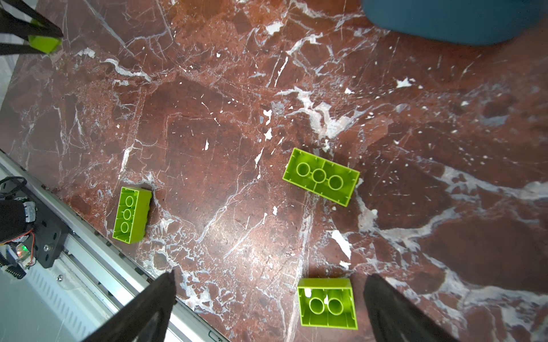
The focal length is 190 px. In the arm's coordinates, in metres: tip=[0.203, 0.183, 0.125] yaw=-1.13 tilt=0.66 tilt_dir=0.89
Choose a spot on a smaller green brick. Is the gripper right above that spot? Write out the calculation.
Smaller green brick: at (314, 173)
Going straight down, the gripper lands at: (300, 236)
Error right in the picture ≈ 0.018 m
Error up in the picture ≈ 0.060 m
Picture right, in the arm's axes = (cos(yaw), sin(yaw)) = (cos(-1.13), sin(-1.13)) = (0.427, -0.904)
Picture up, in the arm's axes = (-sin(yaw), cos(yaw)) = (0.904, 0.427)
Move = error right × picture right + error up × picture up = 0.018 × (0.427, -0.904) + 0.060 × (0.904, 0.427) = (0.062, 0.009) m
Target = tip + move = (0.203, 0.183) + (0.062, 0.009) = (0.265, 0.192) m
Length of the move = √(0.062² + 0.009²) = 0.063 m
Lined up (within 0.02 m)? 0.063 ≥ 0.02, so no
